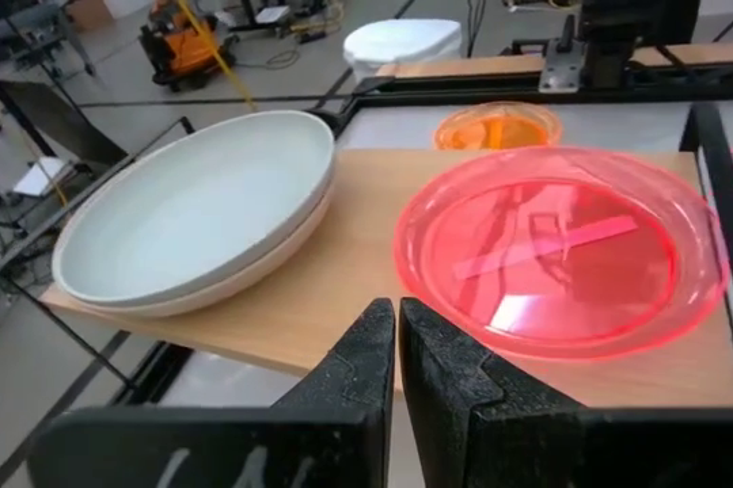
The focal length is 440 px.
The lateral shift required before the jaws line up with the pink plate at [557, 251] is 98 mm to the right.
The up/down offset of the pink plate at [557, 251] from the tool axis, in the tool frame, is 27 mm down.
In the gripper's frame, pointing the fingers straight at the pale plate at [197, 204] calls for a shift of 138 mm to the left and 31 mm down.
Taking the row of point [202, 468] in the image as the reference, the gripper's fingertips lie above it.
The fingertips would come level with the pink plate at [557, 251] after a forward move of 126 mm.
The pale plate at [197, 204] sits 283 mm from the gripper's fingertips.
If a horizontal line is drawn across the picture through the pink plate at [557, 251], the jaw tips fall below it.
